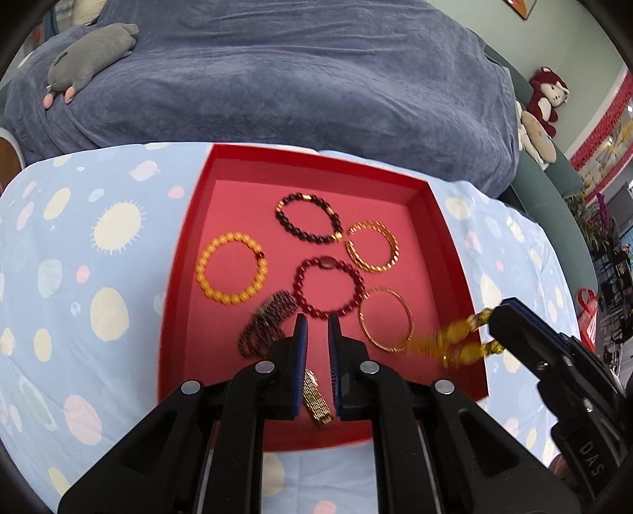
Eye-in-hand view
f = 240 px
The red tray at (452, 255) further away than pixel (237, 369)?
yep
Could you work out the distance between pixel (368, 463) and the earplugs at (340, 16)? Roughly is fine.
I'd need a view that shows the earplugs, and this one doesn't.
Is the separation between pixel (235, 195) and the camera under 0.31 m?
yep
